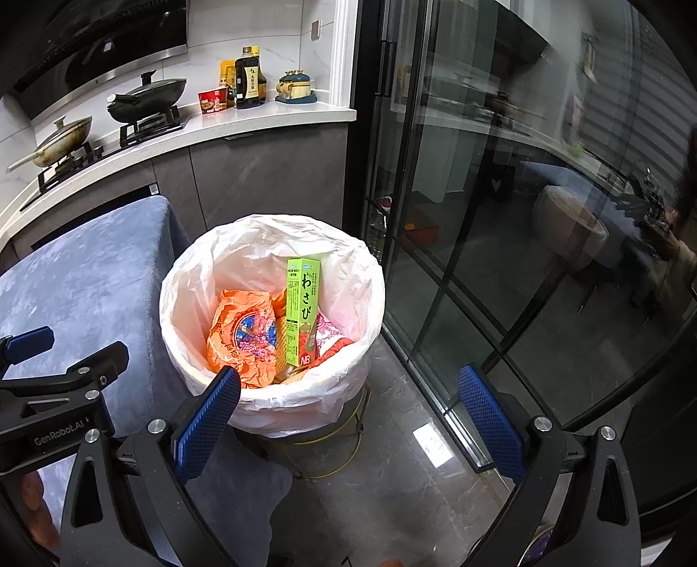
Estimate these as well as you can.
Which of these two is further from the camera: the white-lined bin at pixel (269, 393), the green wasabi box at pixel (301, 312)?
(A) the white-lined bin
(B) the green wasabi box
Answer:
(B)
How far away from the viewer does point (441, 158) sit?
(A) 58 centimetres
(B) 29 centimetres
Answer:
(A)
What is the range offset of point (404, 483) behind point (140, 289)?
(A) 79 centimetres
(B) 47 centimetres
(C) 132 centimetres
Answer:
(B)
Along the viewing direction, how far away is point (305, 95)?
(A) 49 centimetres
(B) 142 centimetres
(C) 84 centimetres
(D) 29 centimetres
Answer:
(C)
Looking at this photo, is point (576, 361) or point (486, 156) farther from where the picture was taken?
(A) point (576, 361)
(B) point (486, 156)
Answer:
(B)
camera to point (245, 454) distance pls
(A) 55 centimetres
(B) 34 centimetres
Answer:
(B)
